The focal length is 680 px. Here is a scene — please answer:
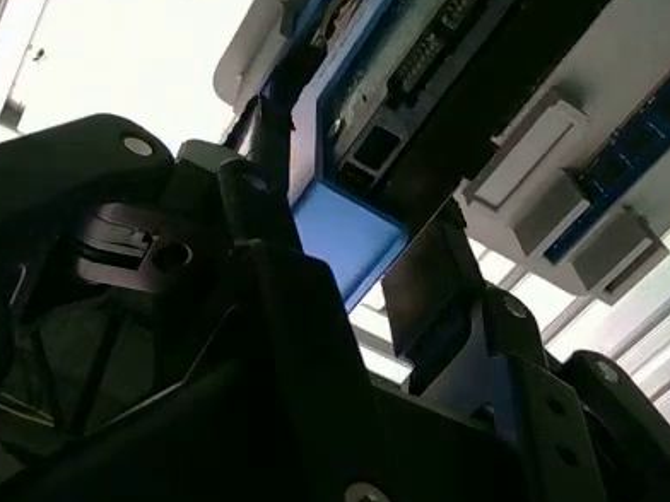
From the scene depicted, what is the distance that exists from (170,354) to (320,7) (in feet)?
0.479

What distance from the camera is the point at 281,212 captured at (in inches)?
4.27

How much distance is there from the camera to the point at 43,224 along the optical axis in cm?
8.4

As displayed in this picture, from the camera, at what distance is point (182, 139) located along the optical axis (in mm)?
291

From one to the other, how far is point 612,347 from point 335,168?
0.291m

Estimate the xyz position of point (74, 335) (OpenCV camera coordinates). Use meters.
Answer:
(-0.518, 0.168, 1.331)

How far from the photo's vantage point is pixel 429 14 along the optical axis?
0.386 ft

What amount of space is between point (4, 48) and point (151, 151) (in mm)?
203

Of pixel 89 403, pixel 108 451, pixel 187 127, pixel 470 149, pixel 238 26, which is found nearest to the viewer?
pixel 108 451

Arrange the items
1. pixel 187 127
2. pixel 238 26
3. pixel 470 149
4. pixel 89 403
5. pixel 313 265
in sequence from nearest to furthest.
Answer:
pixel 313 265
pixel 470 149
pixel 238 26
pixel 187 127
pixel 89 403

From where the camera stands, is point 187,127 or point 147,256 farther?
point 187,127

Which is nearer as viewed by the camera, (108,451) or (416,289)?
(108,451)

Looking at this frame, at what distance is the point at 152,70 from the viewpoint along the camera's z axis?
27.3cm

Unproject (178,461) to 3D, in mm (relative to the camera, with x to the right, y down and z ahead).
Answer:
(-16, 21, 69)

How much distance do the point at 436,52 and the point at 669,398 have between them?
1.121 feet

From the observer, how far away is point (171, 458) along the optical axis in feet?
0.226

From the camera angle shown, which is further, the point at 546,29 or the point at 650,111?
the point at 650,111

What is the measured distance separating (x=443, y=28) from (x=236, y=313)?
2.39 inches

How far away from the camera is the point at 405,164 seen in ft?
0.408

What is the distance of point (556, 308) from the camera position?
1.153ft

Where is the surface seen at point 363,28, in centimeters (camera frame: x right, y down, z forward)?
(0.6, -4.7, 14.2)

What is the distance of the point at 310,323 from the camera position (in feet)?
0.275
